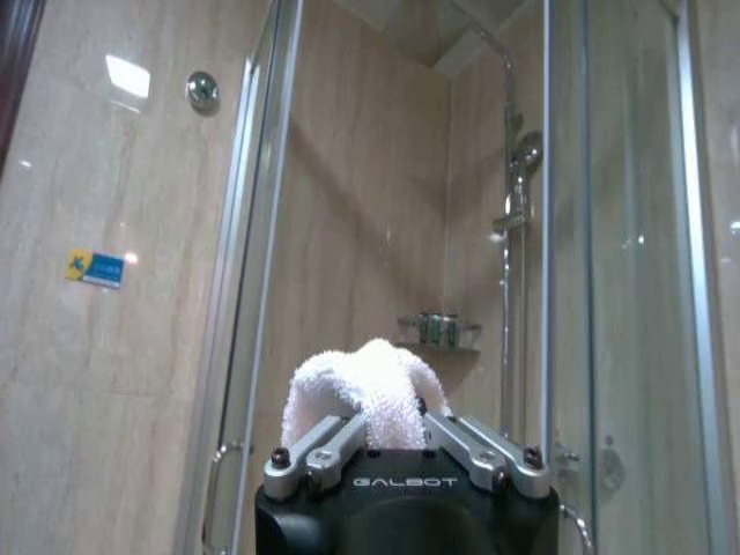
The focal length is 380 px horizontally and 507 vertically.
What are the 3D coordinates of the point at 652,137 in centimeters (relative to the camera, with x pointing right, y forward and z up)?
(62.3, 83.7, 24.4)

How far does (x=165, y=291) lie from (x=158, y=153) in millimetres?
311

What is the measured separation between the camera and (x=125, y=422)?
100.9 cm

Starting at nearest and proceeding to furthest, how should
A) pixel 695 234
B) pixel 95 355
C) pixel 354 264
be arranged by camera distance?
1. pixel 695 234
2. pixel 95 355
3. pixel 354 264

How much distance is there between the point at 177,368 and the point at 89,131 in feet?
1.803

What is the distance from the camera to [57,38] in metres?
1.035

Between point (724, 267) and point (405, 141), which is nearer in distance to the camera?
point (724, 267)

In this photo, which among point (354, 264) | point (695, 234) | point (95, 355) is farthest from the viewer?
point (354, 264)

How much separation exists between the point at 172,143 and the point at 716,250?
139.6 centimetres

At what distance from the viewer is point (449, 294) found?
1.484m

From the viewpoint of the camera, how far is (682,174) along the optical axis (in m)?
0.816

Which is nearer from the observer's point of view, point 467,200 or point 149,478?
point 149,478

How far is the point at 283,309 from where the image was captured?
1.218m

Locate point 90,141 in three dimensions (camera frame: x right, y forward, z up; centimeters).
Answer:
(-78.7, 103.5, 29.3)

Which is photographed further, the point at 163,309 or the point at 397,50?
the point at 397,50

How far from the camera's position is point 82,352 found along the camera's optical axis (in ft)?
3.242

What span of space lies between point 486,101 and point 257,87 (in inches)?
33.73

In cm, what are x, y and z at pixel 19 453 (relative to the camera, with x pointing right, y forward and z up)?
(-87.0, 91.6, -31.5)

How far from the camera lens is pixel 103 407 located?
0.993m

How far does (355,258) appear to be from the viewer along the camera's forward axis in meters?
1.368

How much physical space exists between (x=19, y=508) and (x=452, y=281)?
4.470ft

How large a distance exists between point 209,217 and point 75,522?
2.252 ft

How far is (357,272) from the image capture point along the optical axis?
1.358 metres
